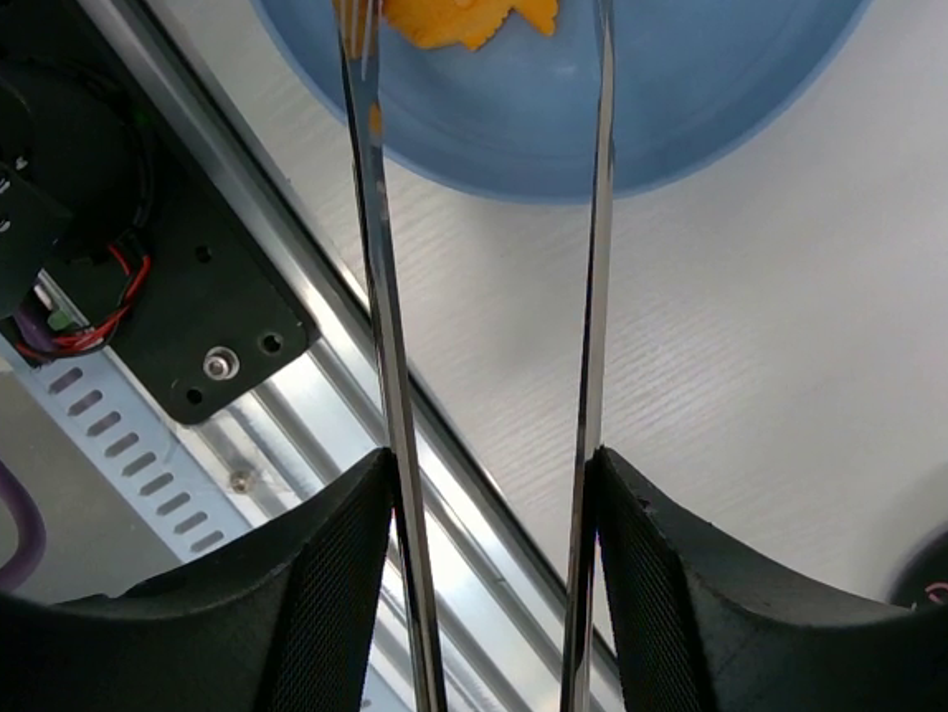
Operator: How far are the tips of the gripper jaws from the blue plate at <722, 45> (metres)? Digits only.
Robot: 0.156
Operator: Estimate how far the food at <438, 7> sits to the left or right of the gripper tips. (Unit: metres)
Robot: 0.017 left
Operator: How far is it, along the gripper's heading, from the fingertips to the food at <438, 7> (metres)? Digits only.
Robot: 0.132
